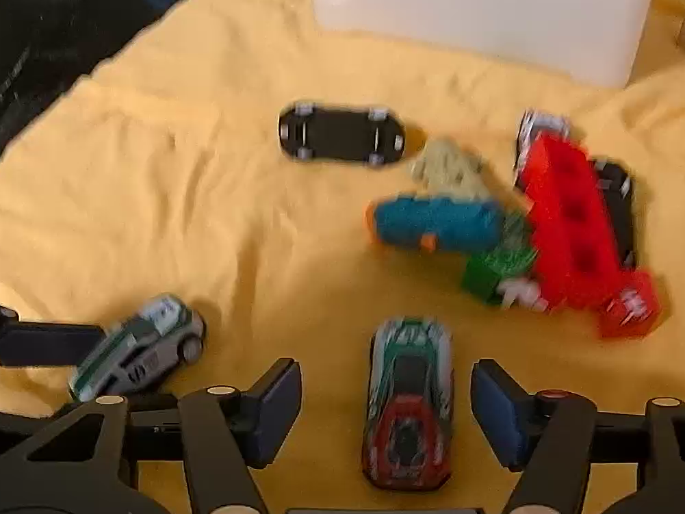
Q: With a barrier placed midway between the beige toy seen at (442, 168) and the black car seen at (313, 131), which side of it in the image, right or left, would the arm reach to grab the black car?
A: left
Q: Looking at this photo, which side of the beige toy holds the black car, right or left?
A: left
